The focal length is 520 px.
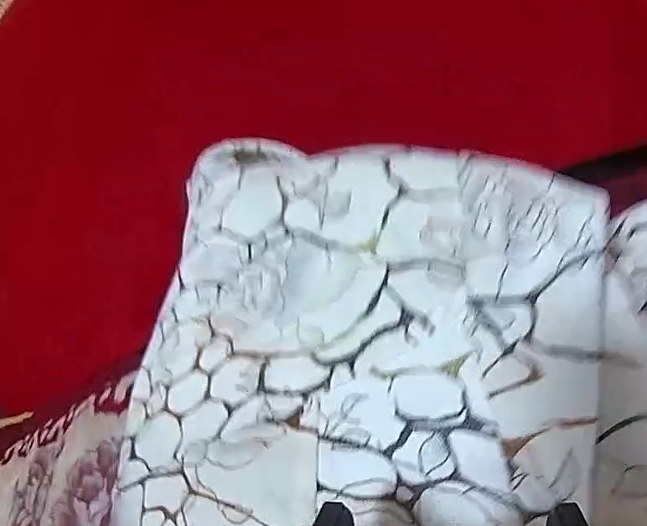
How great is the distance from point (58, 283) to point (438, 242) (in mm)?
482

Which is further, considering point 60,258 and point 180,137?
point 60,258

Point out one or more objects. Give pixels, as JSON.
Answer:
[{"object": "garment", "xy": [387, 325]}]

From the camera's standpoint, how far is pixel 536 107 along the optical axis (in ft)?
0.825

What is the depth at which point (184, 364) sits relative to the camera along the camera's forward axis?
0.655 feet

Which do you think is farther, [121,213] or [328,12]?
[121,213]

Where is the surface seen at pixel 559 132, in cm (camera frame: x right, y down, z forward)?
(11.8, -7.4, 24.7)

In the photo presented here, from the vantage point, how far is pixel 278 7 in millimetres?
328

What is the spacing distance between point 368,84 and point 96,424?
1.151 feet

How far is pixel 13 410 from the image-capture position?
0.691m

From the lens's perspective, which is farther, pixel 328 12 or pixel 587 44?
pixel 328 12

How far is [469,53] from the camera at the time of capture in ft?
0.877

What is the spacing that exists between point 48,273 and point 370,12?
1.444 feet

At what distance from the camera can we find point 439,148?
28.4 cm

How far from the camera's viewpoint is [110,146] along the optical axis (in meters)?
0.435

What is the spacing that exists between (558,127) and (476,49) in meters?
0.065

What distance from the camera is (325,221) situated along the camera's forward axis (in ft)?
0.667

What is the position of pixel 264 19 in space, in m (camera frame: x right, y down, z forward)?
(-0.049, -0.172, 0.337)
